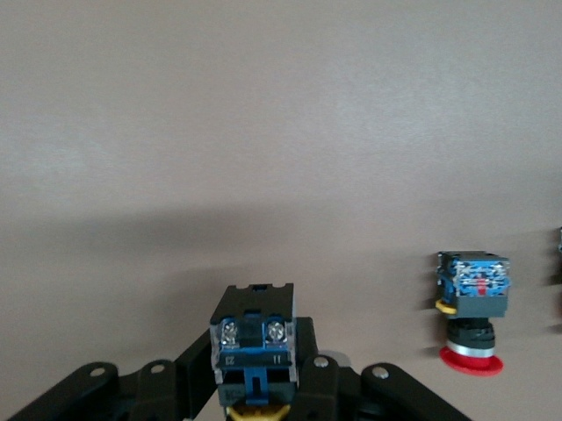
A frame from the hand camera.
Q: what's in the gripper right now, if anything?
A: It seems to be holding a black and blue electrical block with two screw terminals and a yellow piece at the bottom.
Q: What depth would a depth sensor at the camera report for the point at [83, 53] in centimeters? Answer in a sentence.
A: The z-distance from the camera to the point at [83, 53] is 23.1 centimeters.
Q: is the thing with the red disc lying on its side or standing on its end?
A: looks like standing on its red end
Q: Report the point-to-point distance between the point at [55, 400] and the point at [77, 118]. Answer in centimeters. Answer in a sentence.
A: Between the point at [55, 400] and the point at [77, 118], the distance is 19.9 centimeters.
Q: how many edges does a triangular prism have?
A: A triangular prism has nine edges.
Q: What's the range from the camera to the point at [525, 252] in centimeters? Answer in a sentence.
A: From the look of it, the point at [525, 252] is 23.8 centimeters from the camera.
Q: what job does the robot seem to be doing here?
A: picking up or placing switch-like electrical parts
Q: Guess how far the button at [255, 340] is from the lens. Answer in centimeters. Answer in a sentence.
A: The button at [255, 340] has a depth from the camera of 11.3 centimeters.
